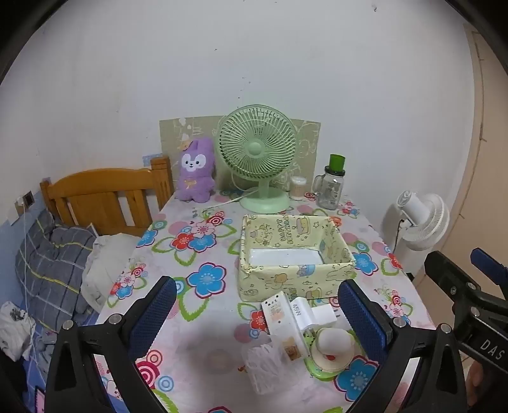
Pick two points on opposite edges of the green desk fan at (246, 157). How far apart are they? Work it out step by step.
Actual size ≈ 19.5 cm
Endpoints: (219, 154), (291, 162)
Size in pixels = sqrt((291 - 219)^2 + (162 - 154)^2) = 72 px
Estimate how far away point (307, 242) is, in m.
0.441
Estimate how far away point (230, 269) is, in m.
0.408
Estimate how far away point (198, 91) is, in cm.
54.5
